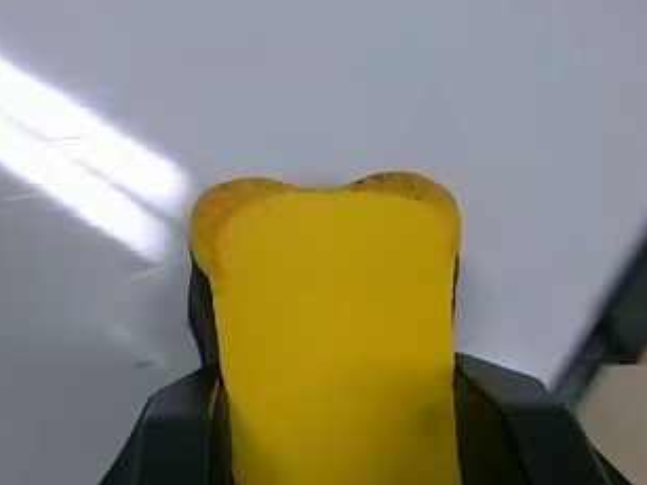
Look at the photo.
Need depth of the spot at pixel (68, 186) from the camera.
Approx. 0.123 metres
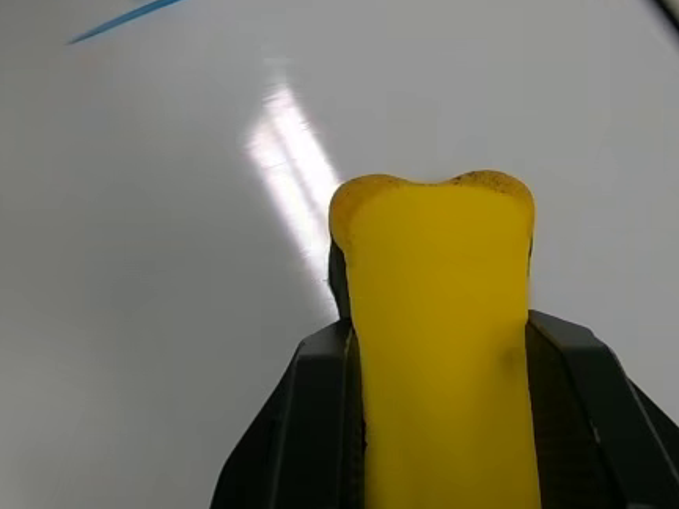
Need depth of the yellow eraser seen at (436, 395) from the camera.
Approx. 0.088 metres
